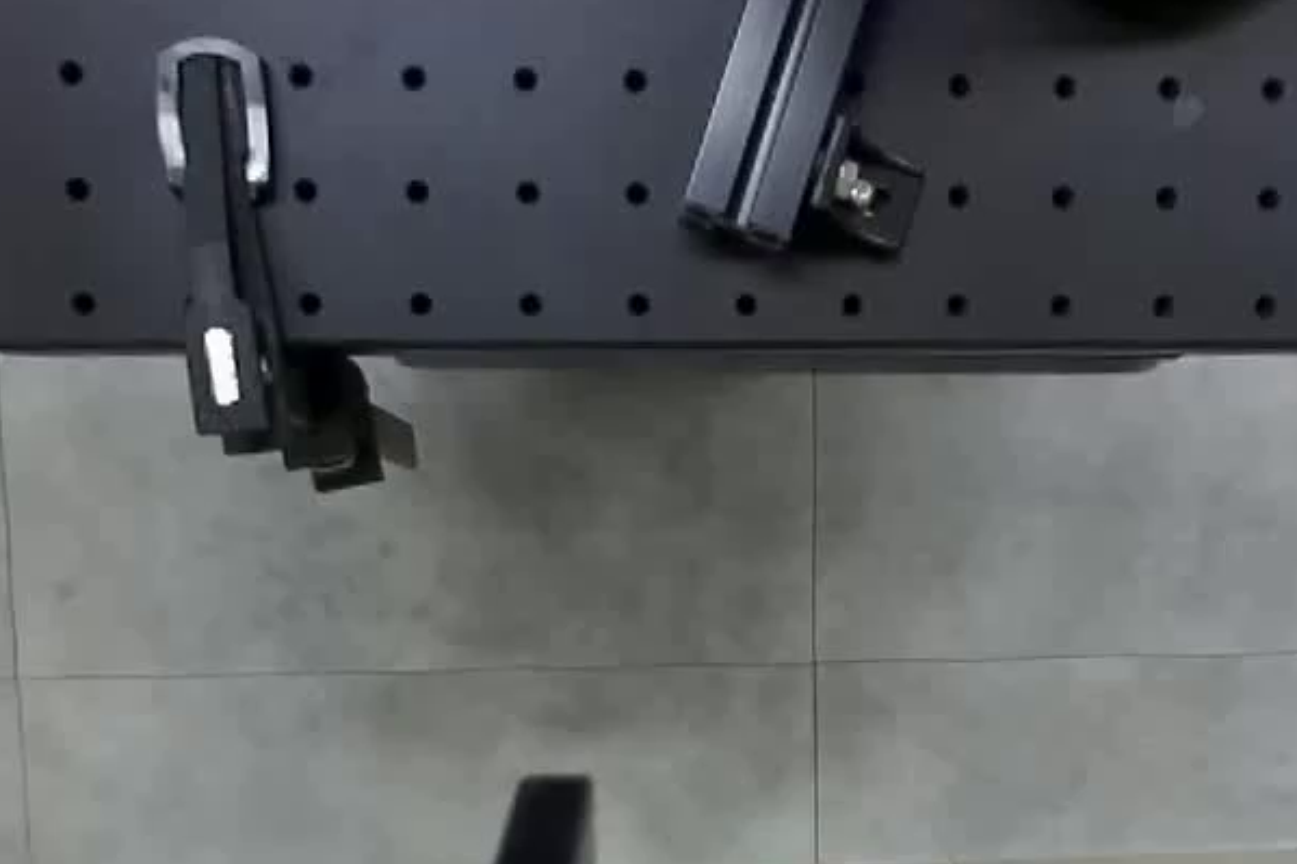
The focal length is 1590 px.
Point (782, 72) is 0.019 m above the table.
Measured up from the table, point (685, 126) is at 0.000 m.
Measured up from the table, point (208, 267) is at 0.021 m.
